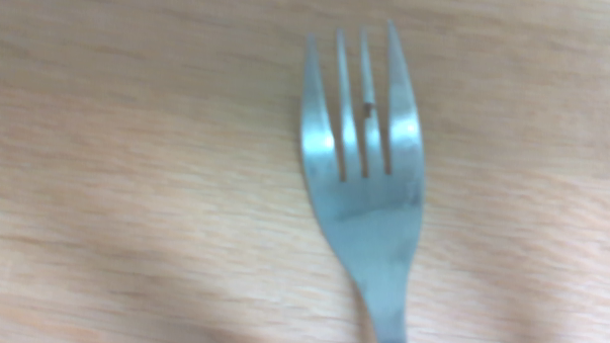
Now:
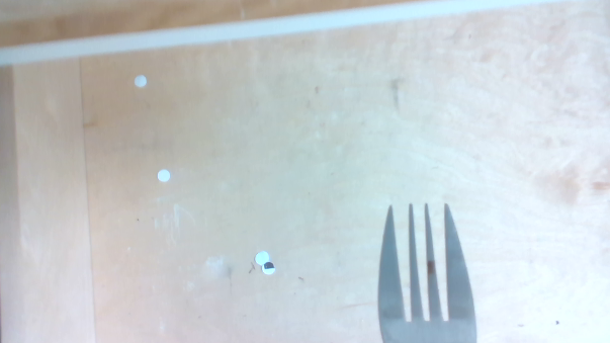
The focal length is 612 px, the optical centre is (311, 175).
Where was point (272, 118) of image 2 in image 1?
out of view
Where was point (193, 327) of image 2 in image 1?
out of view
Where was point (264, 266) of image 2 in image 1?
out of view
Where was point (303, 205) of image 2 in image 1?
out of view
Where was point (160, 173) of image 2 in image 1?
out of view
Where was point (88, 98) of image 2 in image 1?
out of view
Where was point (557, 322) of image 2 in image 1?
out of view
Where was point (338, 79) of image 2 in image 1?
out of view
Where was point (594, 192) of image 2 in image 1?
out of view
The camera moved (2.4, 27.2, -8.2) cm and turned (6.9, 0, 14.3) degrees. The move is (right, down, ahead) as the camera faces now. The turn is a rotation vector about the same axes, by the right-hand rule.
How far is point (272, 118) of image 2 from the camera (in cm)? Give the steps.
In image 1: out of view, so can't triangulate
Depth ≈ 39.8 cm
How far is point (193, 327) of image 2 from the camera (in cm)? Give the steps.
In image 1: out of view, so can't triangulate
Depth ≈ 38.5 cm
